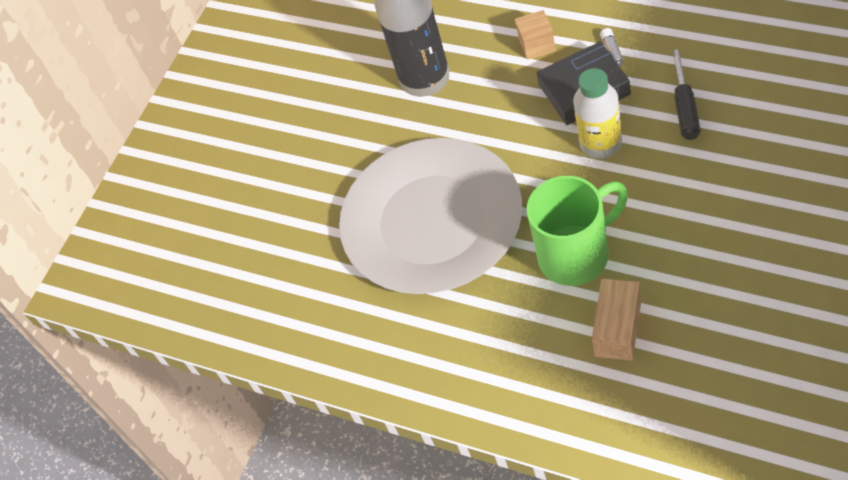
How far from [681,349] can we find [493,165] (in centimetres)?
30.3

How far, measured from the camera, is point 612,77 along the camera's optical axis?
57.00 inches

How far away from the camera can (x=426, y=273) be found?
137.6cm

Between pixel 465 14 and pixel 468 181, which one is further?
pixel 465 14

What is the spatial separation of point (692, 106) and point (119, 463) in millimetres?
1196

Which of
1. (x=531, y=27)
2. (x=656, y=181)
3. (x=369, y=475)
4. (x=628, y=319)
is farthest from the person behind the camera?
(x=369, y=475)

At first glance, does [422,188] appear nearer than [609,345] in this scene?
No

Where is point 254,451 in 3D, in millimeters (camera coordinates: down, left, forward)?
(347, 278, 2095)

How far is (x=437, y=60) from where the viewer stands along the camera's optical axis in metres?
1.483

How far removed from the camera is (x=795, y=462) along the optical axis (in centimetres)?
119.9

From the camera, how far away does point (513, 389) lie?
1294mm

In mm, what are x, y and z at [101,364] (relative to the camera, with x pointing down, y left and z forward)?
(159, 412, 1634)

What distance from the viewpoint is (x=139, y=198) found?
1520 millimetres

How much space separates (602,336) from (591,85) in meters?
0.270

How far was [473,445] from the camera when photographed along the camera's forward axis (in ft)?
4.167

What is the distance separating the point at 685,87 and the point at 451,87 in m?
0.275

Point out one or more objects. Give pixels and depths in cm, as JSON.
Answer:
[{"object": "bottle", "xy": [597, 115], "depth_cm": 136.0}, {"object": "cube", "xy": [535, 34], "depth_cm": 149.1}]

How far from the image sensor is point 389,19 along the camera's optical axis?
1.411 m
